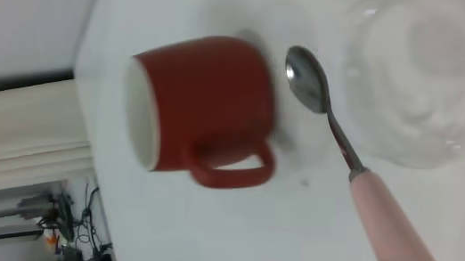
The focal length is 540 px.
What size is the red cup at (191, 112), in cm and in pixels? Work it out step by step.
Real size ≈ 10.7 cm
Edges: (128, 113), (273, 111)
Size in the image = sqrt((273 - 128)^2 + (113 - 111)^2) = 145 px
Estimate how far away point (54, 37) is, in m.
0.882
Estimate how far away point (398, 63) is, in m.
0.268
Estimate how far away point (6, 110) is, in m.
0.977
